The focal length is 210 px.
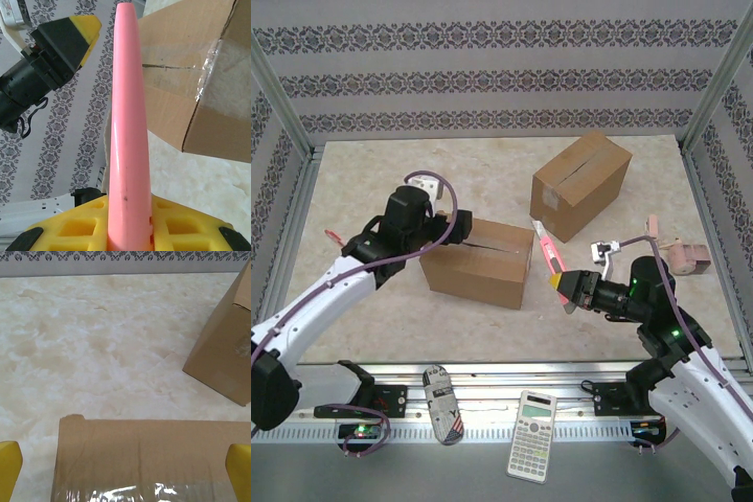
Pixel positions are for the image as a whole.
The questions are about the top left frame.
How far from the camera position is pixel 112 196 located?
2.46 inches

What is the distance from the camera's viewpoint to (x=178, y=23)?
0.671 ft

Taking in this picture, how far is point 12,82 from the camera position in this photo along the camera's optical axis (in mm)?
274

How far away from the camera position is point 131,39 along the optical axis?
0.081 metres

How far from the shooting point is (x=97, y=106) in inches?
32.54

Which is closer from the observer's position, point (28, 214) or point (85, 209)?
point (85, 209)

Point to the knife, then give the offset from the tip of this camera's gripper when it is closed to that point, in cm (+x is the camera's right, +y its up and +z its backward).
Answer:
(126, 131), offset (-0.2, 3.4, 2.7)

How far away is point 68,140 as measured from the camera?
2.589 feet

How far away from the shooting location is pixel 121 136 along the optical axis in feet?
0.217

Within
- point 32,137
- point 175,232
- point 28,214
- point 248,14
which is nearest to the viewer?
point 175,232

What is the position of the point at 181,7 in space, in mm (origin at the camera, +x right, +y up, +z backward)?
(57, 120, -207)

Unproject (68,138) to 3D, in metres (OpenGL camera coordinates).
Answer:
(-0.218, -0.049, -0.789)

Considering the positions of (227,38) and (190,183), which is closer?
(227,38)

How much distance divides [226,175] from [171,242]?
0.937 feet

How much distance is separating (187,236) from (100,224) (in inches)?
1.09

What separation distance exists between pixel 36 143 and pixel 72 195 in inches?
13.45

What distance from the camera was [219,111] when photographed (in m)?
0.160

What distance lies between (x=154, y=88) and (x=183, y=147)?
85 mm
